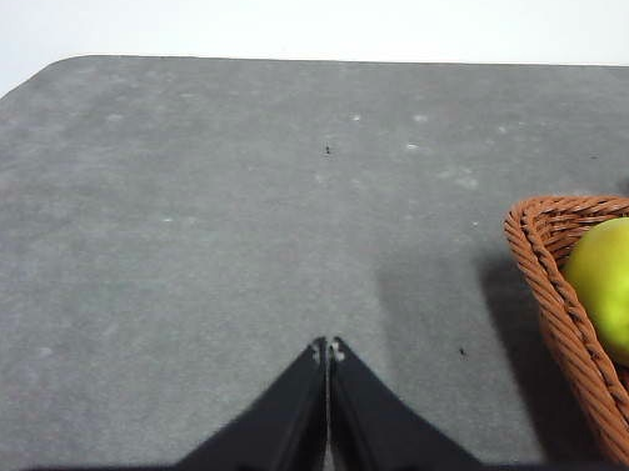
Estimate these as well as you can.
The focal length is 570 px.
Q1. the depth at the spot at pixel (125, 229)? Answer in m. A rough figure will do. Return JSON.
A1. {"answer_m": 0.39}

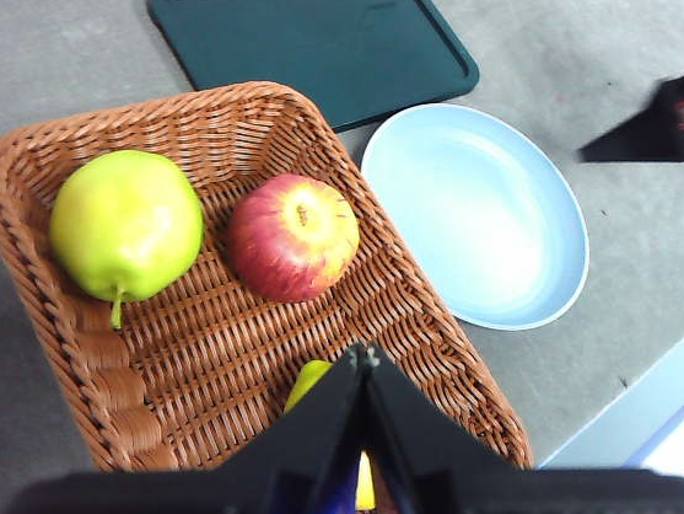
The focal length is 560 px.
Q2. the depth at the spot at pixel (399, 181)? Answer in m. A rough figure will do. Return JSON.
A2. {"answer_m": 0.44}

